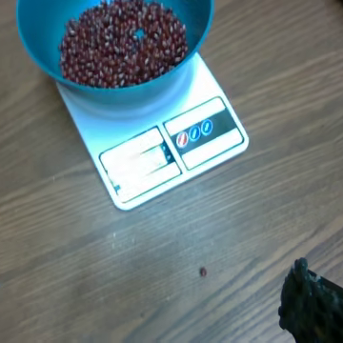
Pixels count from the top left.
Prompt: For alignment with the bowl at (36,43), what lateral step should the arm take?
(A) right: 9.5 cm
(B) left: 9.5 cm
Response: (B)

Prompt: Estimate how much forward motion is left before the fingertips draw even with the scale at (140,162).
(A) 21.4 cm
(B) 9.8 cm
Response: (A)

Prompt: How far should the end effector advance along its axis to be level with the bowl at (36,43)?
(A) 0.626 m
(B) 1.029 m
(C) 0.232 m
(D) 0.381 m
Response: (C)

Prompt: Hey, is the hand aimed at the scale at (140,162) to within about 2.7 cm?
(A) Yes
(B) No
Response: (B)

